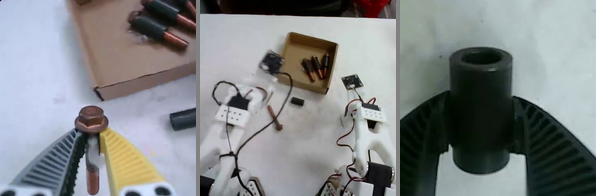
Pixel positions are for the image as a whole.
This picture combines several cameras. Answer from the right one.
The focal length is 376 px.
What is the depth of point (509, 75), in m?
0.12
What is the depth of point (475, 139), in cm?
12.4
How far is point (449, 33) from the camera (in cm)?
14.1
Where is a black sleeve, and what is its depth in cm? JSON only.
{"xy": [480, 76], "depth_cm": 11.7}
